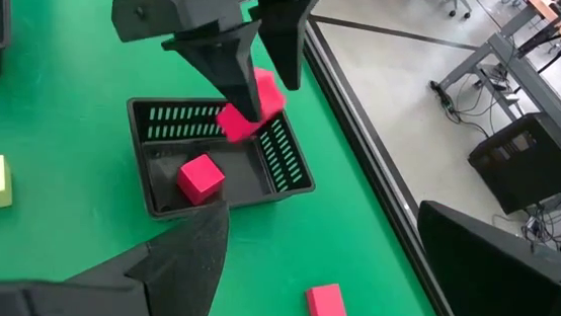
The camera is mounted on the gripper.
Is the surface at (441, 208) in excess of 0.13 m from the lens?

no

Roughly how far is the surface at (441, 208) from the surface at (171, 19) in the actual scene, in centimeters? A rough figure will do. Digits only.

14

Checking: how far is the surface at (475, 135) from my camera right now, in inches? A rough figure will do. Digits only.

93

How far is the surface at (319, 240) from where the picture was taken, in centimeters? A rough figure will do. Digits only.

35

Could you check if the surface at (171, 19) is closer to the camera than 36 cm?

yes

